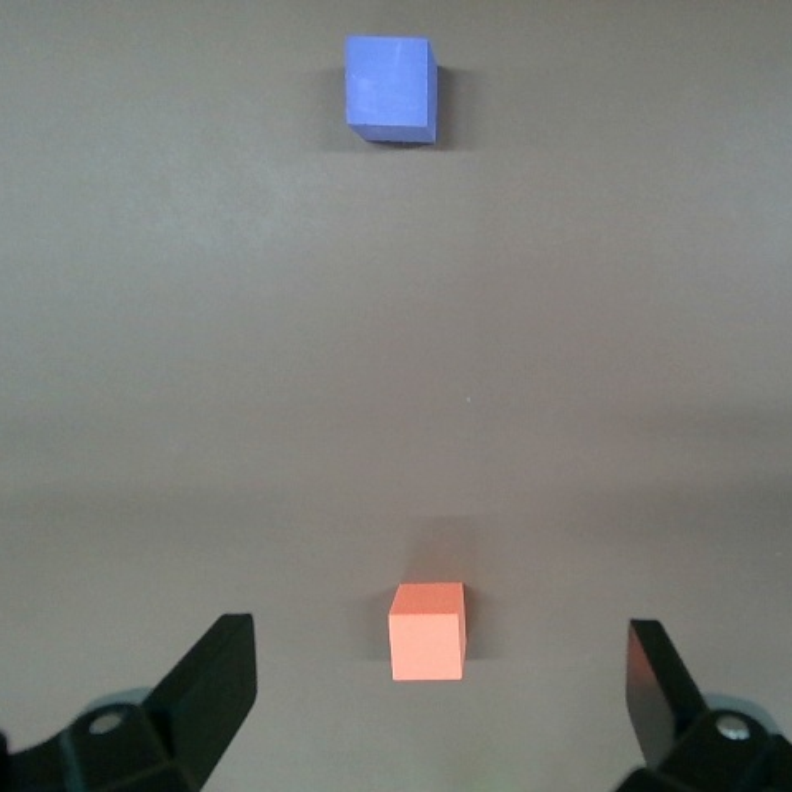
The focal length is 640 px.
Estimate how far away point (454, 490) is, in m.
0.585
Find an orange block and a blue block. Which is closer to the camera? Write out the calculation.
Orange block: at (428, 614), depth ≈ 55.2 cm
Blue block: at (391, 73), depth ≈ 45.8 cm
Comparison: 45.8 < 55.2
Closer: blue block
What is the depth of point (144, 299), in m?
0.555
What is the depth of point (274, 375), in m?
0.566
